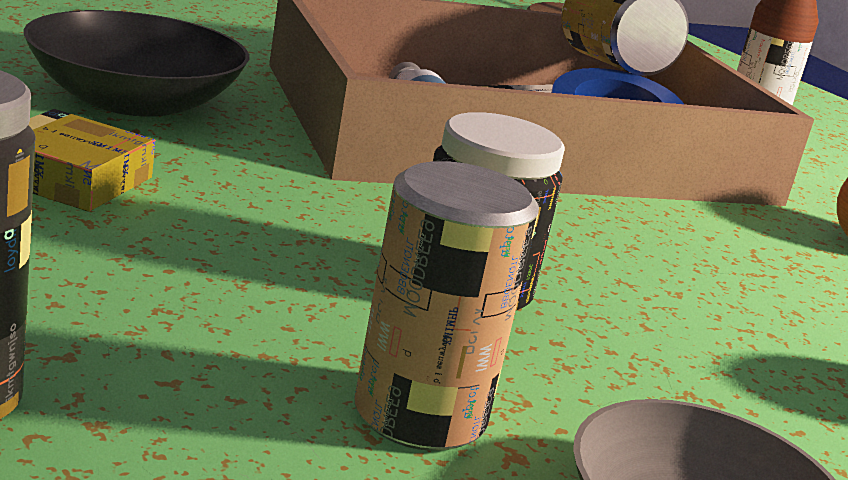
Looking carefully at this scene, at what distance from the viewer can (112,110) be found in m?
0.867

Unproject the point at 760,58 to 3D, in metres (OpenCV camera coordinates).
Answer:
(0.299, -0.161, 1.051)

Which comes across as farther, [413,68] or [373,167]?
[413,68]

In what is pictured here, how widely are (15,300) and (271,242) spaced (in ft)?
0.818

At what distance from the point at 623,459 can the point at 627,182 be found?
38.5 centimetres

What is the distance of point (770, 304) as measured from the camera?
2.543 ft

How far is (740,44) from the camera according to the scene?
197.84 inches

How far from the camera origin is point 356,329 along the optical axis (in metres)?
0.644

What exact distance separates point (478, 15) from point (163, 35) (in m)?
0.290

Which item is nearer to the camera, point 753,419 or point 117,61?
point 753,419

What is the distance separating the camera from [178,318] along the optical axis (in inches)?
24.43

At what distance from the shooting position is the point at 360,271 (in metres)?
0.710

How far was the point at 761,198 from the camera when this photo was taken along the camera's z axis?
950mm

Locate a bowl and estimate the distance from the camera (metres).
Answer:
(135, 55), 0.959 metres

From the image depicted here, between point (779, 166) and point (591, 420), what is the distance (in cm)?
46.7

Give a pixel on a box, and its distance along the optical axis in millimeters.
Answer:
(87, 159), 719 millimeters

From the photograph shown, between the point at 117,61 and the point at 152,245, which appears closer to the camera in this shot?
the point at 152,245

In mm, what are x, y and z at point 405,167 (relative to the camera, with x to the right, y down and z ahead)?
(-13, -52, 847)

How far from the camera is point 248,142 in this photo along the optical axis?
0.872 m
